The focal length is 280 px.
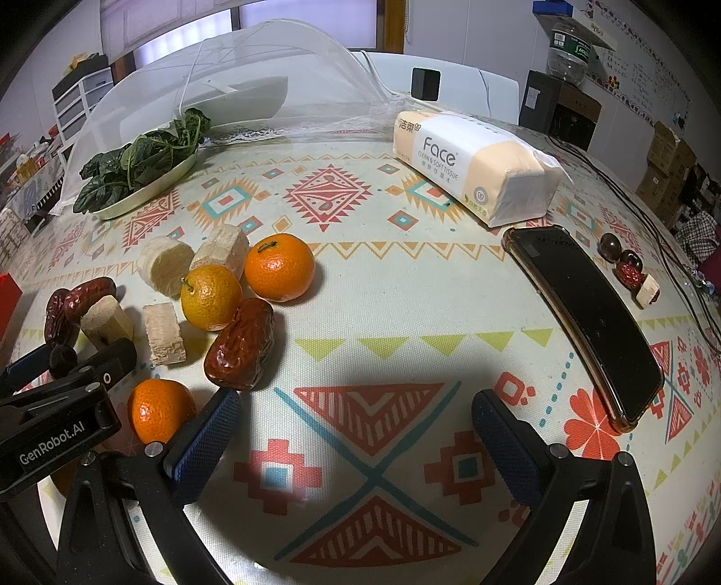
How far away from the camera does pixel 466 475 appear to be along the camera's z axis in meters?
0.092

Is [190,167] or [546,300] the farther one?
[190,167]

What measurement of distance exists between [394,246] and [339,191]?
0.079 metres

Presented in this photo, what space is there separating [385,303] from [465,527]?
0.376 feet

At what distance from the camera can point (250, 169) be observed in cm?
24.6

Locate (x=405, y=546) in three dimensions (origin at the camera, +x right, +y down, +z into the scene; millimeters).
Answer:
(19, 90, 76)

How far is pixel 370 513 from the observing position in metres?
0.085

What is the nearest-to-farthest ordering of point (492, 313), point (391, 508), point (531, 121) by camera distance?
point (391, 508), point (492, 313), point (531, 121)

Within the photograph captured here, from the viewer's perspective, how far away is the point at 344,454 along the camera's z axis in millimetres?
100

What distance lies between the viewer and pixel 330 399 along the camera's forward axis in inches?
4.46

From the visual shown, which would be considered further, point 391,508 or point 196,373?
point 196,373

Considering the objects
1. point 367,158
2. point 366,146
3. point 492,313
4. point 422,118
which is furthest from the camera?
point 366,146

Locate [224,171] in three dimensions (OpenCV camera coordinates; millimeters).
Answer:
(-144, -152, 250)

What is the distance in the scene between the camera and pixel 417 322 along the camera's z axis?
5.38 inches

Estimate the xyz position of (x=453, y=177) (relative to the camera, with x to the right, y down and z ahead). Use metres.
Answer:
(0.074, -0.102, 0.185)

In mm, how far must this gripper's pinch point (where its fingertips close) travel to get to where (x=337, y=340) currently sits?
25

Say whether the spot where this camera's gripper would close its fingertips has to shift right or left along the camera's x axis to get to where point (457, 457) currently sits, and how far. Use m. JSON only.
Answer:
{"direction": "right", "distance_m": 0.041}

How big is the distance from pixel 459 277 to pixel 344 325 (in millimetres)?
75

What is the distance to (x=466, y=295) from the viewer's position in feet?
0.483

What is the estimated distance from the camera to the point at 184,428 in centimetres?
7.3

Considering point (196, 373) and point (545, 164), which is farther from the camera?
point (545, 164)

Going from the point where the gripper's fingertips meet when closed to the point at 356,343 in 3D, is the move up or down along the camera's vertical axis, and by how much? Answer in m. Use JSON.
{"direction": "up", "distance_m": 0.021}

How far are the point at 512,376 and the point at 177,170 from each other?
0.353m

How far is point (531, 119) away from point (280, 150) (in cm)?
135.7

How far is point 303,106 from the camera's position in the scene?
0.274 metres

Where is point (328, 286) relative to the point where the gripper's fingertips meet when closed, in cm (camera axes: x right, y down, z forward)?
(-1.6, -5.0, 2.1)
